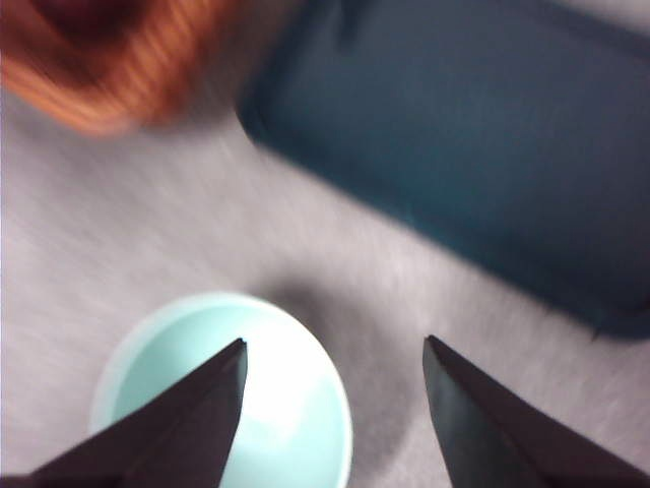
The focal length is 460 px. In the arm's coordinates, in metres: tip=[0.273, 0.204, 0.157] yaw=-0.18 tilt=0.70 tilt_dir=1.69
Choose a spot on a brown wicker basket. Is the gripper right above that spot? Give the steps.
Brown wicker basket: pixel (64, 73)
Going straight down, the gripper lands at: (392, 367)
Error right in the picture ≈ -0.209 m
Error up in the picture ≈ 0.188 m
Picture right, in the arm's axes = (cos(yaw), sin(yaw)) = (cos(-0.18), sin(-0.18)) = (0.984, -0.179)
Picture up, in the arm's axes = (-sin(yaw), cos(yaw)) = (0.179, 0.984)
Move = error right · picture right + error up · picture up = -0.209 · (0.984, -0.179) + 0.188 · (0.179, 0.984) = (-0.172, 0.222) m
New position = tip + move = (0.273, 0.204) + (-0.172, 0.222) = (0.101, 0.426) m
Distance to move = √((-0.172)² + 0.222²) = 0.281 m
Lined up (within 0.02 m)? 0.281 ≥ 0.02, so no
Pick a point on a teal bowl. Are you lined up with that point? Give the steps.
Teal bowl: pixel (291, 442)
Going straight down, the gripper lands at: (392, 367)
Error right in the picture ≈ -0.053 m
Error up in the picture ≈ -0.039 m
Picture right, in the arm's axes = (cos(yaw), sin(yaw)) = (cos(-0.18), sin(-0.18)) = (0.984, -0.179)
Picture up, in the arm's axes = (-sin(yaw), cos(yaw)) = (0.179, 0.984)
Move = error right · picture right + error up · picture up = -0.053 · (0.984, -0.179) + (-0.039) · (0.179, 0.984) = (-0.059, -0.029) m
New position = tip + move = (0.273, 0.204) + (-0.059, -0.029) = (0.214, 0.175) m
Distance to move = √((-0.059)² + (-0.029)²) = 0.066 m
Lined up (within 0.02 m)? 0.066 ≥ 0.02, so no
